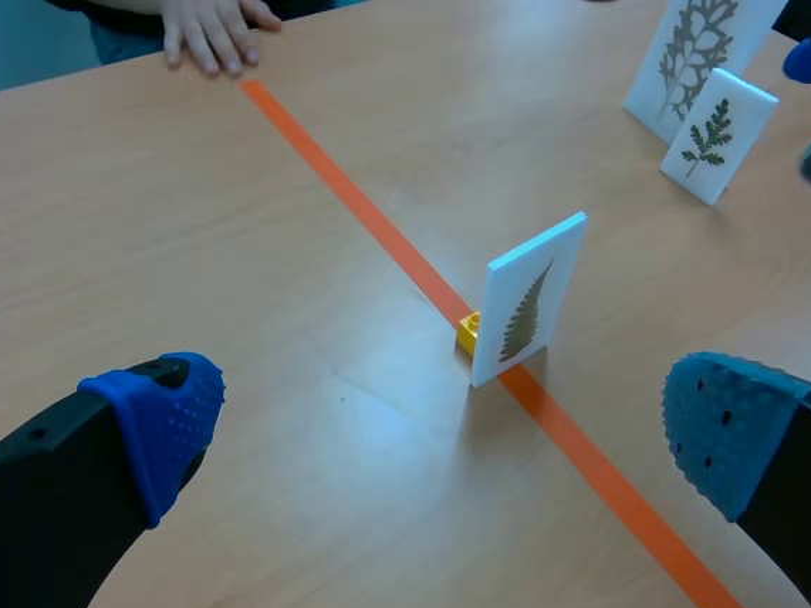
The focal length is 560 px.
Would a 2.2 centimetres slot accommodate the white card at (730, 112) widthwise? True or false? false
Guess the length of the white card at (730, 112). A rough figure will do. roughly 9 centimetres
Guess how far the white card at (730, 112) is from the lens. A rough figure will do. roughly 42 centimetres
